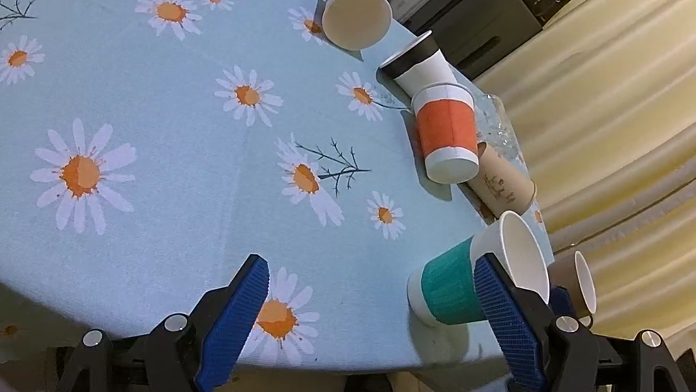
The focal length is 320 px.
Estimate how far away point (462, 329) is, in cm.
25.9
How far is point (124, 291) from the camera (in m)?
0.11
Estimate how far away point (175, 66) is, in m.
0.18
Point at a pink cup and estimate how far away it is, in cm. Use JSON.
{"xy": [356, 15], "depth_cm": 31.2}
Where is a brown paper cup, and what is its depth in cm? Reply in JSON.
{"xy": [501, 185], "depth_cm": 35.4}
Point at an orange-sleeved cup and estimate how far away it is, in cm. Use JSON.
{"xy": [443, 107], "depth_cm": 32.1}
